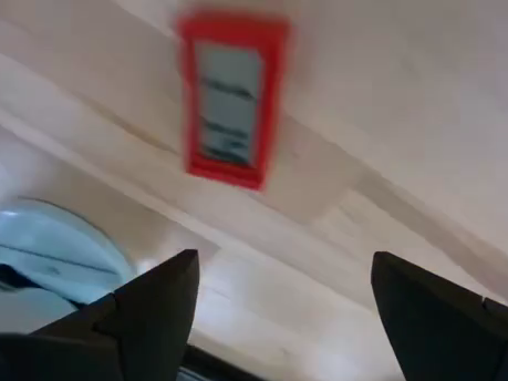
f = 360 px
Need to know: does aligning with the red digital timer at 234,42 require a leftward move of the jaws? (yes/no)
yes
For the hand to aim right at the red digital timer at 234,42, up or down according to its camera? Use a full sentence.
To point straight at the red digital timer at 234,42, the robot's hand shifts in its camera picture up.
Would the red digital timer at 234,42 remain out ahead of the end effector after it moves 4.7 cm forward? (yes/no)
no
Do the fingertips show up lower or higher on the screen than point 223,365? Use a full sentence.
The fingertips are higher in the picture.
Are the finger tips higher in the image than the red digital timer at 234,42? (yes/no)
No.
